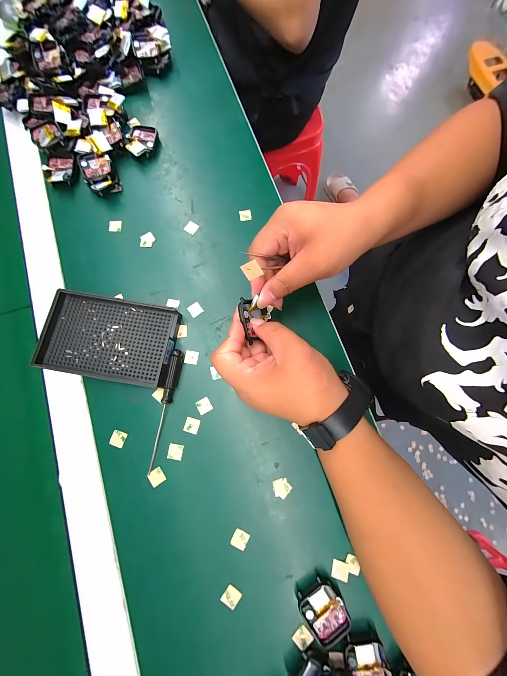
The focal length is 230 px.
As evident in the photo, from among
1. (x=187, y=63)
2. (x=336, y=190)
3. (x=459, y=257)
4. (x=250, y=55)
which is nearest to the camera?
(x=459, y=257)

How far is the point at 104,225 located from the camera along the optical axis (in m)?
0.30

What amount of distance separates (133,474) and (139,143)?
41.7cm

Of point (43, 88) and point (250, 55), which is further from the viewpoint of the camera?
point (250, 55)

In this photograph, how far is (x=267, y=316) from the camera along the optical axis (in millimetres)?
250

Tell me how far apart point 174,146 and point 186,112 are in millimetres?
67

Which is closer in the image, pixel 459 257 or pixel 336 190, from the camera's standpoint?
pixel 459 257

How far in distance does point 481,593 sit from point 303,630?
0.528ft

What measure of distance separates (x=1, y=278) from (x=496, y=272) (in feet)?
3.46

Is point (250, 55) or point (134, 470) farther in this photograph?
point (250, 55)

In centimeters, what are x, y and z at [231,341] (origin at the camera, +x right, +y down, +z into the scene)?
(-2.0, 0.4, 20.9)

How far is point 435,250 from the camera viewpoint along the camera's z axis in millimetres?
283

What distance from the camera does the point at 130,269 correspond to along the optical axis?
291mm

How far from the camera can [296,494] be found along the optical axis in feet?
0.77

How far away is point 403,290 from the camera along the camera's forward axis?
11.29 inches

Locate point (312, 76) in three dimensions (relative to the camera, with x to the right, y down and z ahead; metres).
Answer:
(0.140, -0.612, 0.556)

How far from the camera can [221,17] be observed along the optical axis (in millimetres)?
494

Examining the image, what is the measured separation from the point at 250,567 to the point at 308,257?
30.7 centimetres

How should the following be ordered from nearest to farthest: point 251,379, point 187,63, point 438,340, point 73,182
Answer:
1. point 251,379
2. point 438,340
3. point 73,182
4. point 187,63

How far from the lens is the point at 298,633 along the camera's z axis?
207 mm

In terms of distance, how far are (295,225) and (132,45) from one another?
41.1 centimetres

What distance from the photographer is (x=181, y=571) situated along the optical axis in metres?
0.21

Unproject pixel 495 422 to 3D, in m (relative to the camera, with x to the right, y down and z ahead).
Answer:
(0.166, 0.058, 0.154)
